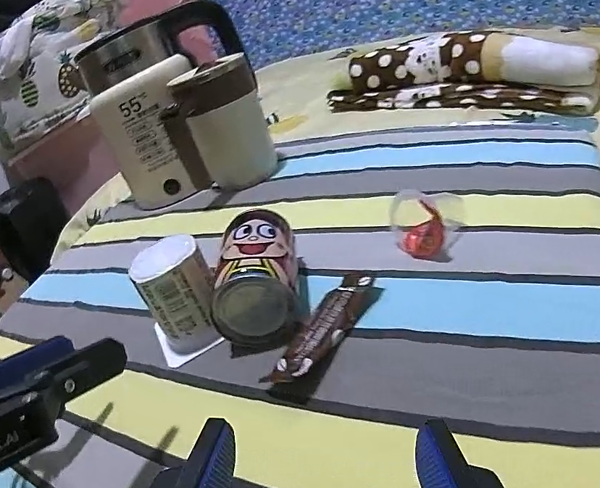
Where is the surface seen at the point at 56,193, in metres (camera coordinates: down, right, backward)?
(-0.175, -0.725, -1.196)

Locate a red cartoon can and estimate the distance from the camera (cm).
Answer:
(256, 282), 23.4 cm

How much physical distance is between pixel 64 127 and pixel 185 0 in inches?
33.67

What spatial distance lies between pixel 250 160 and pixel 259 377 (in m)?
0.28

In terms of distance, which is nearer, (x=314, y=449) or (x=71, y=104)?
(x=314, y=449)

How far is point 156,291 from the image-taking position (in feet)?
0.81

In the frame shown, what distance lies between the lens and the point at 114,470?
0.678 ft

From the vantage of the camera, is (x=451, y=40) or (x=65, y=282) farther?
(x=451, y=40)

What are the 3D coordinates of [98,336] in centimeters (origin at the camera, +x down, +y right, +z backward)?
(6.8, -16.2, -32.7)

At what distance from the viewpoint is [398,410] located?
0.620ft

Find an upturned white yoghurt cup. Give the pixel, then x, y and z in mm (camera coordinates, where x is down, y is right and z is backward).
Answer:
[177, 289], at (25, -71, -252)

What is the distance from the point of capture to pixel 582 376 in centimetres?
16.8

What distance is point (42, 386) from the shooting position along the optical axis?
149 mm

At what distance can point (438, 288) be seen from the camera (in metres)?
0.25

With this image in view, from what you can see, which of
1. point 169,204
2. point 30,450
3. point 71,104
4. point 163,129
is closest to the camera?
point 30,450

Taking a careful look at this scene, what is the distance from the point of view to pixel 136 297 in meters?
0.36

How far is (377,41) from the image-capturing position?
4.500 feet

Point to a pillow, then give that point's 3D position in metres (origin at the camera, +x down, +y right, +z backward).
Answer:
(477, 57), at (-0.326, 0.291, -0.670)

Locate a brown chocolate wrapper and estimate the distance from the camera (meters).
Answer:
(329,329), 0.237 meters

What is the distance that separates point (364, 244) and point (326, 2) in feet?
4.35

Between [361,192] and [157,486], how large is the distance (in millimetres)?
326
